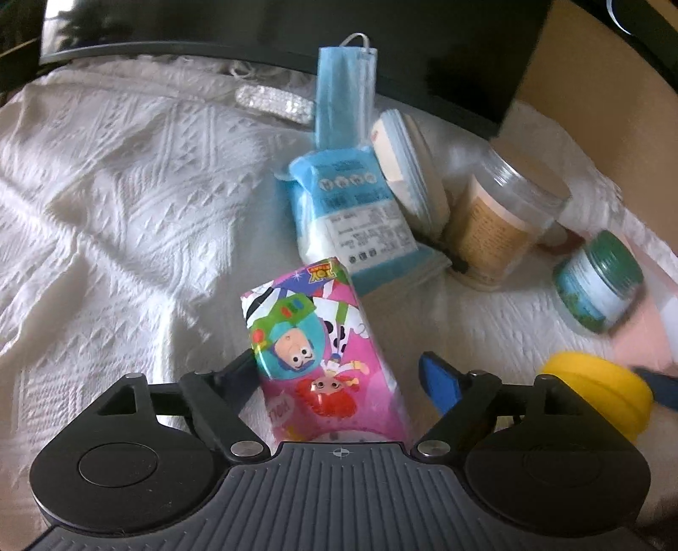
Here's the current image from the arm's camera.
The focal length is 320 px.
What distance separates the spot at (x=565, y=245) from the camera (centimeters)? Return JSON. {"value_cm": 26.6}
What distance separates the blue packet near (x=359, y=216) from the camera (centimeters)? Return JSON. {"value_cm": 18.0}
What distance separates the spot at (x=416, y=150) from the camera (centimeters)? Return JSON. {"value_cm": 18.3}
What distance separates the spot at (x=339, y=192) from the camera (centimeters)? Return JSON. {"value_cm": 18.1}
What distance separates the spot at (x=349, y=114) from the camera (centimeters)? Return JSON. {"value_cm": 23.2}
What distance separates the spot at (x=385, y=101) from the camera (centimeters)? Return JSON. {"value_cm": 30.9}
